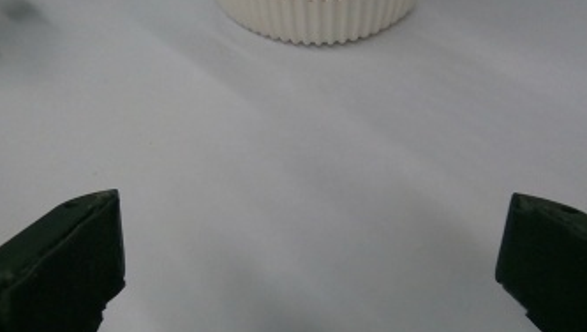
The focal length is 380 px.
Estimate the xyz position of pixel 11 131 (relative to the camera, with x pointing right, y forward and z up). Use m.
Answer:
(-0.168, 0.217, 0.020)

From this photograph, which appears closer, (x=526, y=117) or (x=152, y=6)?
(x=526, y=117)

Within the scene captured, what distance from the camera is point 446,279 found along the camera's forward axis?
0.15 m

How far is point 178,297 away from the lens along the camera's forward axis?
0.15m

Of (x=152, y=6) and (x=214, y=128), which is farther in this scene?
(x=152, y=6)

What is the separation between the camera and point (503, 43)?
0.23m

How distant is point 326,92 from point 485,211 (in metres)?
0.10

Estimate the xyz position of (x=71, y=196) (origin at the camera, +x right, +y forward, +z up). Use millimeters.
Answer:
(-112, 185, -16)

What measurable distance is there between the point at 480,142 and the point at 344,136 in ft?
0.21

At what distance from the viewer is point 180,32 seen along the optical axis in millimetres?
262

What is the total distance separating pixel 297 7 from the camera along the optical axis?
0.22 m

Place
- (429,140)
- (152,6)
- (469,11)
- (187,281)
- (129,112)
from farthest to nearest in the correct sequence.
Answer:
(152,6) → (469,11) → (129,112) → (429,140) → (187,281)

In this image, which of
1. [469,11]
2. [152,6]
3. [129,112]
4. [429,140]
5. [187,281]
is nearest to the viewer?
[187,281]

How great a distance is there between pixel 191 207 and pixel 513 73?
18.5 cm

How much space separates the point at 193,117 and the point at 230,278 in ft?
0.32

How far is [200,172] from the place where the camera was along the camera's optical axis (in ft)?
0.62

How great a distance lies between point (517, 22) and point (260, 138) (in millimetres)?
174

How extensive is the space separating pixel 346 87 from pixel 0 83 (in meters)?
0.23

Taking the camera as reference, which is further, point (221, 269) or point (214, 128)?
point (214, 128)

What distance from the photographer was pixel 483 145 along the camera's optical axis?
0.19 metres

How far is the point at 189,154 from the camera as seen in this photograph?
197 millimetres

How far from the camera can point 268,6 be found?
0.727 feet

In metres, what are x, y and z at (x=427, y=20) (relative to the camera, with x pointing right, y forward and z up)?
(0.084, 0.248, 0.092)
